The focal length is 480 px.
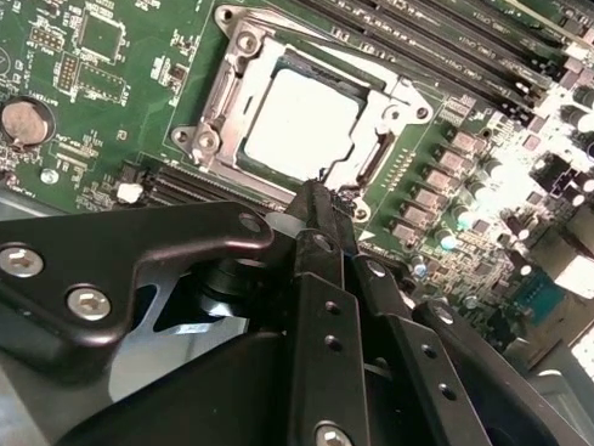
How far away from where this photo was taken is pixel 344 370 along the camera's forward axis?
7.7 cm

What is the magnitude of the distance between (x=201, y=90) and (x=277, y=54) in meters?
0.038

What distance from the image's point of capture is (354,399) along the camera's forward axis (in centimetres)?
7.2

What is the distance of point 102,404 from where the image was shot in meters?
0.067

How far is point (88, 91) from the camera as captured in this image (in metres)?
0.212

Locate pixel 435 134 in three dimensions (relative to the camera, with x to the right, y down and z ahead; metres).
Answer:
(0.063, -0.041, 0.223)

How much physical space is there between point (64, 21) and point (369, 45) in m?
0.127

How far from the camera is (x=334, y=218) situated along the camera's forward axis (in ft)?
0.478

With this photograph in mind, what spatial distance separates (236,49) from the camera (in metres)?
0.199

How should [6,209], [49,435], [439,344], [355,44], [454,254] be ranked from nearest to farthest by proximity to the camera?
[49,435], [439,344], [355,44], [6,209], [454,254]

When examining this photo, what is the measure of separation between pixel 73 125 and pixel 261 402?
190 mm

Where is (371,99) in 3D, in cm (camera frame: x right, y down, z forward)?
(3.1, -5.2, 20.6)

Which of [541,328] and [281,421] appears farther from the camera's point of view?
[541,328]

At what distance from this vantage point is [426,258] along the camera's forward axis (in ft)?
0.833

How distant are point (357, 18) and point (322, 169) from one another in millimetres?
64

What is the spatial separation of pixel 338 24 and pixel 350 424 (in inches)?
6.77

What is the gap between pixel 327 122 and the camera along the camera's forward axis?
210 mm

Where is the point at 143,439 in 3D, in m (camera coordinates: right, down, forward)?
(-0.019, 0.027, 0.059)

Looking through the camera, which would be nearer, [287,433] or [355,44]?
[287,433]

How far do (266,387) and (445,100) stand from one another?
0.175 metres

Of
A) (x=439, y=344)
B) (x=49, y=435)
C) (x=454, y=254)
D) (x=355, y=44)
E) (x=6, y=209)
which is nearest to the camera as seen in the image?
(x=49, y=435)

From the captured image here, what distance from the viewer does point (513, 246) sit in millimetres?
250

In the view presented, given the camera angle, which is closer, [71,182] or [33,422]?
[33,422]
